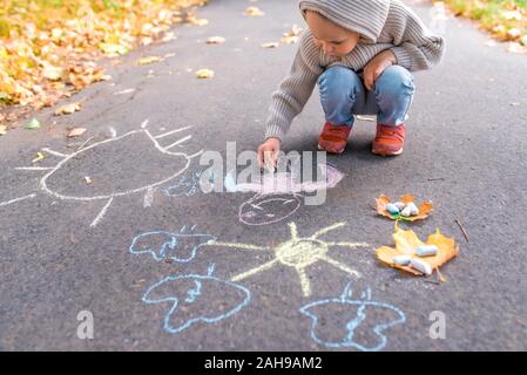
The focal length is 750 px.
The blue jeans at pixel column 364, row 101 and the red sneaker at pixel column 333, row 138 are 0.12 meters apart.
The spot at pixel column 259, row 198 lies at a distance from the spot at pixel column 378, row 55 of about 0.44 meters.
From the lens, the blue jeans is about 1.83 meters away.
